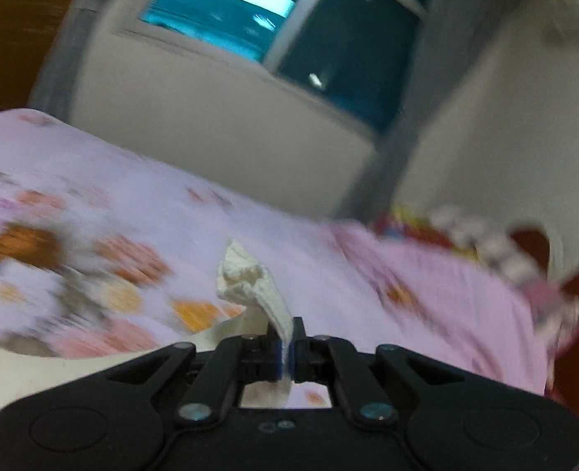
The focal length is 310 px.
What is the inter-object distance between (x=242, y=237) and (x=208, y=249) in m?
0.120

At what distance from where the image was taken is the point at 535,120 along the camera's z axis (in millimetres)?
1090

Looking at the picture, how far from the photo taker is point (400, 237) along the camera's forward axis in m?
0.819

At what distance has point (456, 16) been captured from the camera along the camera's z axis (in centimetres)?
121.5

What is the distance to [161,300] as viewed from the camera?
13.73 inches

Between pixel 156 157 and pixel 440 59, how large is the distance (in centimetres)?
158.9

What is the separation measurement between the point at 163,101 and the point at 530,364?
5.721 feet

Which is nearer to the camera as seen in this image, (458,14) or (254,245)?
(254,245)

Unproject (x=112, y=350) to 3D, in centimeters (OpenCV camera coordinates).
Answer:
(-17.2, 10.9, 24.7)

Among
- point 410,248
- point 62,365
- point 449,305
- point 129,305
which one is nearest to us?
point 62,365

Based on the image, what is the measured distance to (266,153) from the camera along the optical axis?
4.972ft

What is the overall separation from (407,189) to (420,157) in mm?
198

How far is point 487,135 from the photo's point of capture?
4.625 feet

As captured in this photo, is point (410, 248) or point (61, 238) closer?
point (61, 238)

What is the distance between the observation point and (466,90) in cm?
147.3

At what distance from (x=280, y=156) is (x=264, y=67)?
0.480 m

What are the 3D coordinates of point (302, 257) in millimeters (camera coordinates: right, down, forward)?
(29, 50, 684)

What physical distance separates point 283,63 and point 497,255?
1.320m

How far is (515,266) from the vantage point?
654mm

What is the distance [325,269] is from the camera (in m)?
0.684

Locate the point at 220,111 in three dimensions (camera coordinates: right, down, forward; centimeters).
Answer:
(-34.0, -61.6, 141.1)

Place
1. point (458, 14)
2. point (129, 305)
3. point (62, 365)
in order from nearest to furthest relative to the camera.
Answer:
point (62, 365)
point (129, 305)
point (458, 14)
